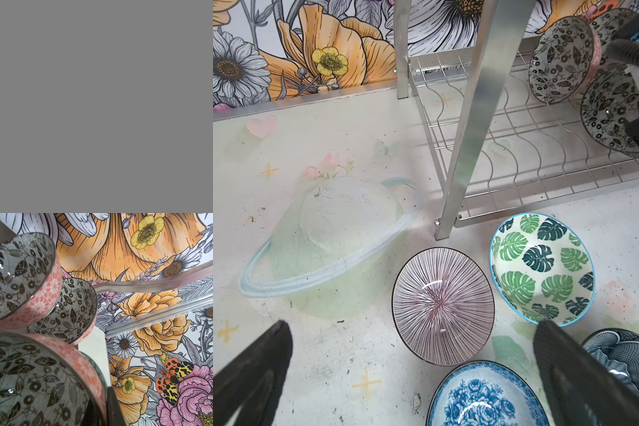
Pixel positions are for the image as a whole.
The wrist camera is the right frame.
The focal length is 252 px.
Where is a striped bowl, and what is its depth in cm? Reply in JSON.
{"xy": [443, 306], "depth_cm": 31.8}
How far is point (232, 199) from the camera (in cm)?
39.0
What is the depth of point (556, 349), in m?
0.09
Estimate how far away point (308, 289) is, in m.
0.34
